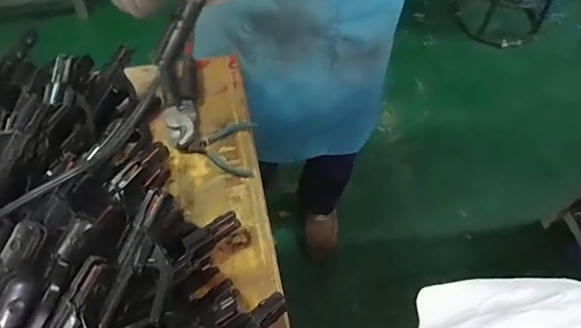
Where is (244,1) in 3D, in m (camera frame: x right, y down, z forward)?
(-0.071, -0.252, 0.689)

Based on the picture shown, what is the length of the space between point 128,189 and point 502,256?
106.6cm

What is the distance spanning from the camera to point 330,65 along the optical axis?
838 millimetres

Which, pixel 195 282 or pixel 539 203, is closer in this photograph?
pixel 195 282

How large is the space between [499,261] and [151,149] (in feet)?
3.319

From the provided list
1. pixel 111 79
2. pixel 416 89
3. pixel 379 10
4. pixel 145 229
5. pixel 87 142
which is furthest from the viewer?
pixel 416 89

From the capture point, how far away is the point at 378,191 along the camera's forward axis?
5.044 ft

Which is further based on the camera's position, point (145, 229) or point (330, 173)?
point (330, 173)

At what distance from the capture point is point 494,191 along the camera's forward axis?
1893mm

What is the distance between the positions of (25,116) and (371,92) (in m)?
0.641

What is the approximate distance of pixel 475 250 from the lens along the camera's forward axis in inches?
48.25

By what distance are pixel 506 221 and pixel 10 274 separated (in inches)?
75.58

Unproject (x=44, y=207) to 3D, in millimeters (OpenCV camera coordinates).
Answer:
(-238, 42, 430)

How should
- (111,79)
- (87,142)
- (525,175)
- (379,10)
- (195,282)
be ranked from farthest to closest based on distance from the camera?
1. (525,175)
2. (379,10)
3. (111,79)
4. (87,142)
5. (195,282)

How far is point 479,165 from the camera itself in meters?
1.903

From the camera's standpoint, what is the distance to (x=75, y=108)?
0.584 meters

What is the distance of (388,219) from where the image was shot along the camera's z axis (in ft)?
4.820

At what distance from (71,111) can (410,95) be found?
167.5cm

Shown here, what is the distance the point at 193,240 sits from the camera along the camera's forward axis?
0.539 meters

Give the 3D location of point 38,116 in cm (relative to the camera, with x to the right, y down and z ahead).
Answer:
(-26.7, -5.0, 47.0)

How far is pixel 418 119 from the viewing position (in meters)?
2.019

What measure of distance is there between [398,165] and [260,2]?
1.103 metres

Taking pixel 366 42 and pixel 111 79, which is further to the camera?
pixel 366 42
